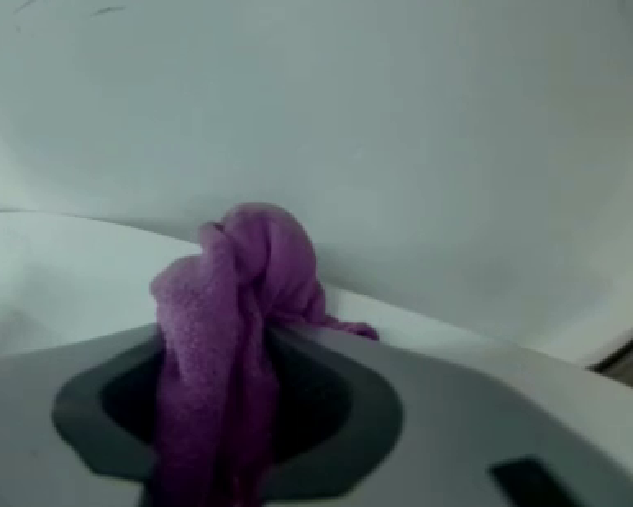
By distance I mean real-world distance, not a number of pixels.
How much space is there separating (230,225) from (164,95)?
77mm

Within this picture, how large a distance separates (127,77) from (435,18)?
0.490 feet

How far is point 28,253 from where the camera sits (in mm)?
129

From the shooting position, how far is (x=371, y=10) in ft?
0.24

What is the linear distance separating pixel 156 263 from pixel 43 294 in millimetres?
98

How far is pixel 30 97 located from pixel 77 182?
0.08 metres

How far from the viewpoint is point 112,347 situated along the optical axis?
66 mm

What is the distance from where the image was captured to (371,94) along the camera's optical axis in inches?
3.94

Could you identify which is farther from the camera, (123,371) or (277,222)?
(277,222)

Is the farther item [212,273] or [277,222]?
[277,222]

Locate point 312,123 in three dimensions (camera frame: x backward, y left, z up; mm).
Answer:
(-110, -1, 61)

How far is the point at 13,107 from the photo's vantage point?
7.0 centimetres

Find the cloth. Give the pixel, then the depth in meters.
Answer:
(235,327), 0.083 meters

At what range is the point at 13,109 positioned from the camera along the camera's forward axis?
0.233 ft

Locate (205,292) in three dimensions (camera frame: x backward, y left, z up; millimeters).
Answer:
(-80, 37, -15)

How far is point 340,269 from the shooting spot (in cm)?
19.6

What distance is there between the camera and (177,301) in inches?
3.01
